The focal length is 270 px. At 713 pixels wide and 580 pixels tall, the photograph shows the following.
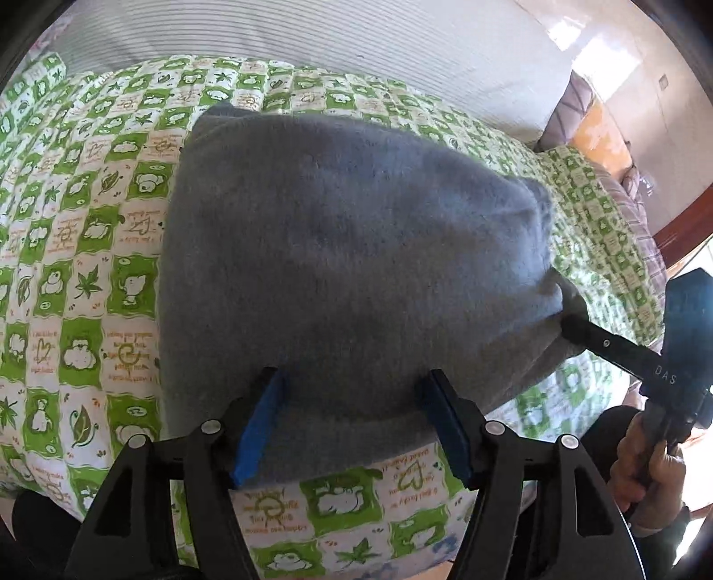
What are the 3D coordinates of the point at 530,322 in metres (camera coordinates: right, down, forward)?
(0.105, 0.011, 0.141)

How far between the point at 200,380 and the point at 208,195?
0.085 metres

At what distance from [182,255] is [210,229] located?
0.018 meters

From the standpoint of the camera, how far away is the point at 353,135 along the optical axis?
4.89 inches

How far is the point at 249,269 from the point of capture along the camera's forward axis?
110 mm

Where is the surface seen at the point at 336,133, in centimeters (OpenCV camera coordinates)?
(-0.8, -8.6, 12.1)

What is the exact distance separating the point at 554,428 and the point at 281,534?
0.682 feet

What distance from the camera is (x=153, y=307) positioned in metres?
0.132

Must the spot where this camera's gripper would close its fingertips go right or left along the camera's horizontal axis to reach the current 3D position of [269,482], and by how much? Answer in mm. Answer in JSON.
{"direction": "left", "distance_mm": 35}

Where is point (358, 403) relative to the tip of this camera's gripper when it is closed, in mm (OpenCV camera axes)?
(3, 8, -16)

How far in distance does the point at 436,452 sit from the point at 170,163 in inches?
10.62

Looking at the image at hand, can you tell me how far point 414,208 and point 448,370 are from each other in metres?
0.081

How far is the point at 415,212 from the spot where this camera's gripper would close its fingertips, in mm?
87

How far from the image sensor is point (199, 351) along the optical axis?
0.103 m

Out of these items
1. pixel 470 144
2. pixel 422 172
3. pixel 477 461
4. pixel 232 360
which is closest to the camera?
pixel 477 461

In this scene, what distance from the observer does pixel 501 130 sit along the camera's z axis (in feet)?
1.606

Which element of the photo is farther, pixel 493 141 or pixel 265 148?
pixel 493 141

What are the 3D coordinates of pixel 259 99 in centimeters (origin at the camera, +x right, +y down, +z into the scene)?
(-10.3, -22.5, 23.2)

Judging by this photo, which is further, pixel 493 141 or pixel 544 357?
pixel 493 141

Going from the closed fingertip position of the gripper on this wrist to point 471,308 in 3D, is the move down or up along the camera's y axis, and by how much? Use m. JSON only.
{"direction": "up", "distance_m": 0.032}

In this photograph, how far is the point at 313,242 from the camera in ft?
0.377

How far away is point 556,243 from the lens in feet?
0.990

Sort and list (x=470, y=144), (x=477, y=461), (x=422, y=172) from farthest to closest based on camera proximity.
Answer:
(x=470, y=144) > (x=422, y=172) > (x=477, y=461)

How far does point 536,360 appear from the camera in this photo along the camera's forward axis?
137mm

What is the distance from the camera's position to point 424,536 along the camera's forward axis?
0.107m

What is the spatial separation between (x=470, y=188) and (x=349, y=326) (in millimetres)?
110
